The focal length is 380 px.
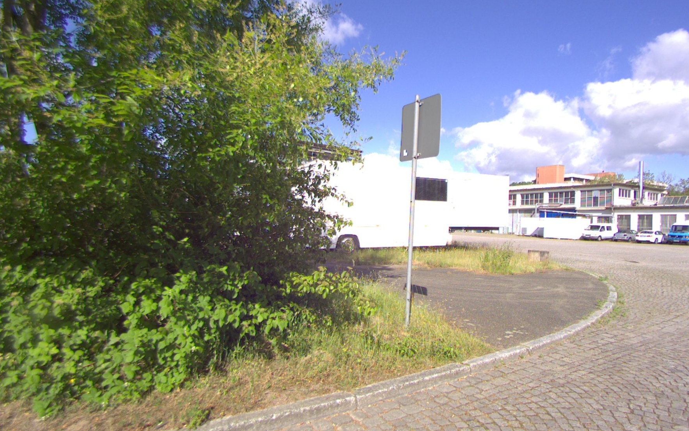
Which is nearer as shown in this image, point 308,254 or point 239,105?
point 239,105

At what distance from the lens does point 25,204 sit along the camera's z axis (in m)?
3.18

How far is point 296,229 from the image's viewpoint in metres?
5.63

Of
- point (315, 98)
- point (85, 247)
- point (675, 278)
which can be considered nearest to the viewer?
point (315, 98)

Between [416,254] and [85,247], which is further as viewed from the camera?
[416,254]

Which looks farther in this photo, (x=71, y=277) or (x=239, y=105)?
(x=71, y=277)

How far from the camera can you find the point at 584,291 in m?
8.38

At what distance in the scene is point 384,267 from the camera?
11.9 m

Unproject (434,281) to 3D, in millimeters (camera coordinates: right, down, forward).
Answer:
(2169, 1530, 9141)

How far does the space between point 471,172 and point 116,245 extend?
16.4m

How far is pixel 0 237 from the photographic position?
375cm

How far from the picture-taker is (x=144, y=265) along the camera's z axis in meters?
3.72

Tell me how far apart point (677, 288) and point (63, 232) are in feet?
41.7

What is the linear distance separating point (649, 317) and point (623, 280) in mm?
5279

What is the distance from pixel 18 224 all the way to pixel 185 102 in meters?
2.33

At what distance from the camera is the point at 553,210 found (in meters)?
58.0

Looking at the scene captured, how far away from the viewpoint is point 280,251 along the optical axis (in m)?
4.79

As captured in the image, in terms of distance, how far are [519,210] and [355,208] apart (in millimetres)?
56055

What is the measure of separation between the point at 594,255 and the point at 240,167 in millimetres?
22286

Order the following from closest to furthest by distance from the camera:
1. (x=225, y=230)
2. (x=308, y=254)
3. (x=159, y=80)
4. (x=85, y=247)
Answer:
(x=159, y=80) < (x=85, y=247) < (x=225, y=230) < (x=308, y=254)

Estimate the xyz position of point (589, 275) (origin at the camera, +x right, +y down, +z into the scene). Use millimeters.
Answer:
(7200, 1697, 10972)

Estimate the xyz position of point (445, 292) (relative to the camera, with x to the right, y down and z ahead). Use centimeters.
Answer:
(207, 151, 779)

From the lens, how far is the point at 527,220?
2233 inches
